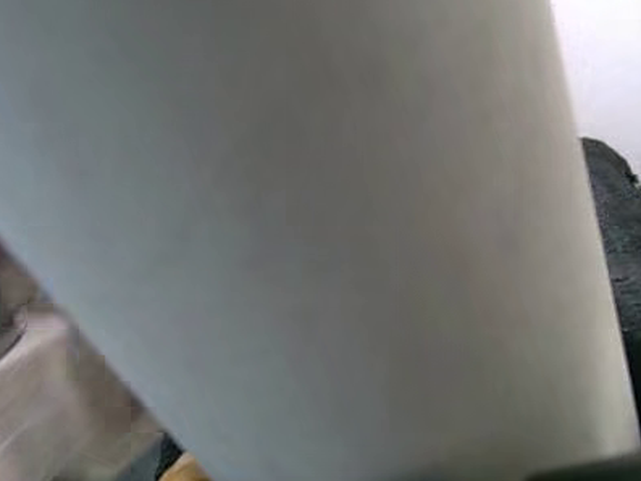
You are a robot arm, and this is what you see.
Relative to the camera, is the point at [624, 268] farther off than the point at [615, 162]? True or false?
False.
